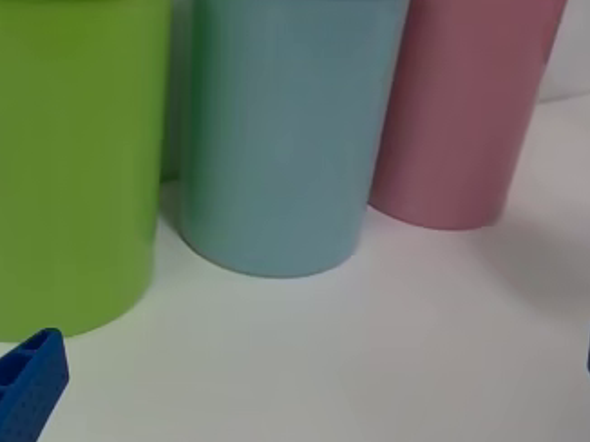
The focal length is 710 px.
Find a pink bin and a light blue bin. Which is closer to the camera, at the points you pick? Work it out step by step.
Pink bin: at (469, 82), depth ≈ 56.3 cm
Light blue bin: at (285, 100), depth ≈ 45.3 cm
Comparison: 45.3 < 56.3
Closer to the camera: light blue bin
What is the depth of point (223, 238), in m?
0.502
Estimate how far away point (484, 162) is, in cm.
59.6
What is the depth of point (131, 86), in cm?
38.5
